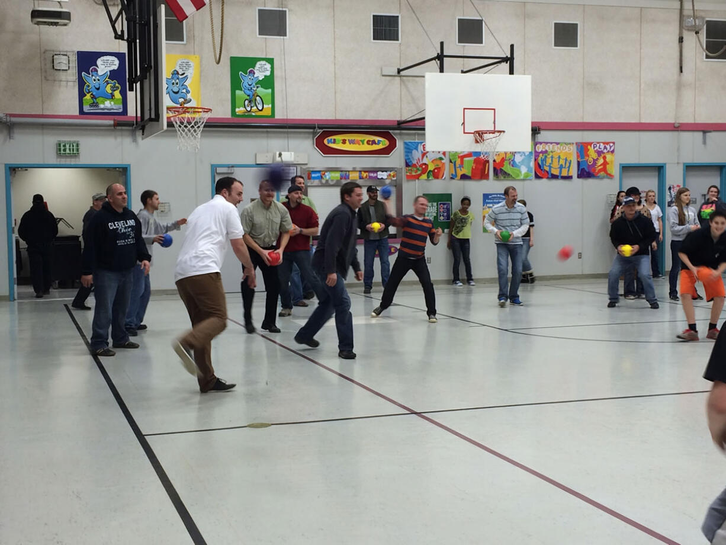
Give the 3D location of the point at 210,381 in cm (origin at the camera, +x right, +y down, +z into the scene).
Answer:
(-129, 92, 685)

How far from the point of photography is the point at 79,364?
8258mm

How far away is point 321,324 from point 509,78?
8562mm

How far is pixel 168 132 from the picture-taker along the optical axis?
1566 cm

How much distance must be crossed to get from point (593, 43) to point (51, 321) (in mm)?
12857

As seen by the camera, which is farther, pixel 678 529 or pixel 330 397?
pixel 330 397

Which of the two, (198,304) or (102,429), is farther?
(198,304)

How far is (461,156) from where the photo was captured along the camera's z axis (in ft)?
56.7

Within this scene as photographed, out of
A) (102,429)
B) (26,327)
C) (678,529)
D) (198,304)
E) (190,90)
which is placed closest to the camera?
(678,529)

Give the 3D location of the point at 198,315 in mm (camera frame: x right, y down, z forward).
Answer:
(-1413, 368, 6941)

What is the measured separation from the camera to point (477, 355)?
8.55 m

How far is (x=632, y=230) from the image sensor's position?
486 inches

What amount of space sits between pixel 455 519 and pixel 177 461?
1851 millimetres

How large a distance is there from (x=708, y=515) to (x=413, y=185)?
14.7 meters

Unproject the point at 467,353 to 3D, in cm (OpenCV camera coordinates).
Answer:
(112, 86, 866)

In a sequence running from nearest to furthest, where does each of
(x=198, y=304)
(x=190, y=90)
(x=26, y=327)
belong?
(x=198, y=304)
(x=26, y=327)
(x=190, y=90)

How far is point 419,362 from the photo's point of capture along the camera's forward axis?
26.9ft

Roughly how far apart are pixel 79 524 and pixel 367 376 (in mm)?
3860

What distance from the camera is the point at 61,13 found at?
1384cm

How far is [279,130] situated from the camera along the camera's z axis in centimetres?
1627

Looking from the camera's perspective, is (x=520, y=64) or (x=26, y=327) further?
(x=520, y=64)

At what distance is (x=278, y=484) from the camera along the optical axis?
449 cm

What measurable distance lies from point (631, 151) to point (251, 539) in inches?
652
